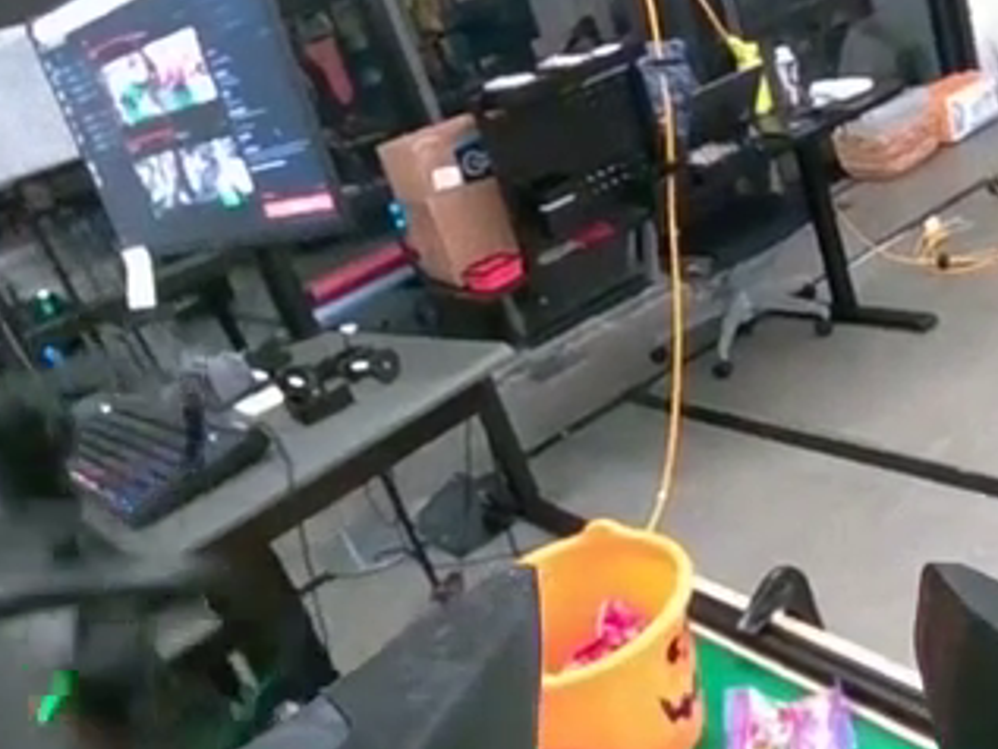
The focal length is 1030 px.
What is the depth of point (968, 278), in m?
3.732
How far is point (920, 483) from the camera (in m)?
2.622
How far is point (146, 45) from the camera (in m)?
1.143
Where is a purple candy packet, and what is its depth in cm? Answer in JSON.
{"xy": [791, 741], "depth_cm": 68.4}
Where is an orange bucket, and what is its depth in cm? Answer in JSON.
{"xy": [621, 703], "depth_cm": 63.8}
